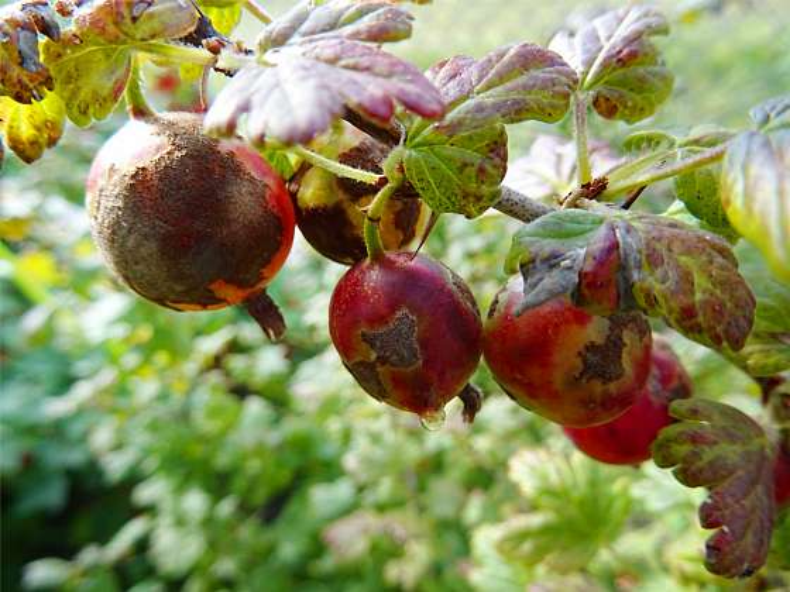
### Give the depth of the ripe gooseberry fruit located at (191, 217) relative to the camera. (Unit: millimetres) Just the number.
124

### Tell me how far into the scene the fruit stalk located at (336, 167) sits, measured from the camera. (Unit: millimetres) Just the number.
117

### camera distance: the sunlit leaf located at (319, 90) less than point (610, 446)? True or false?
true

